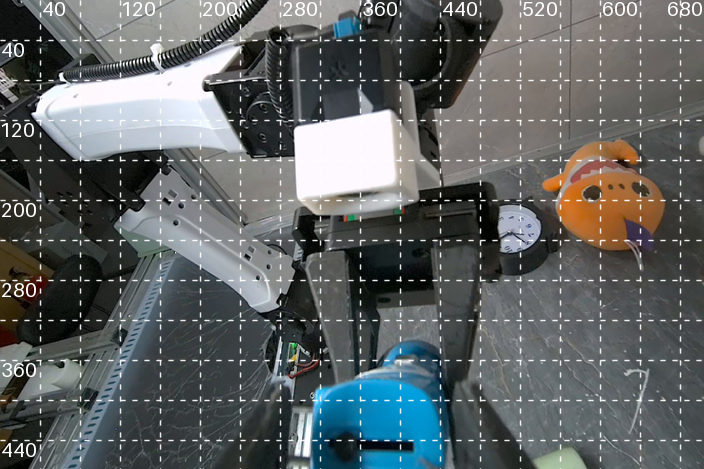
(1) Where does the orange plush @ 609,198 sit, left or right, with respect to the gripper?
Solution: right
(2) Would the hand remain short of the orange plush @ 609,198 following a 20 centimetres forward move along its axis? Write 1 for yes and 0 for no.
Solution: 1
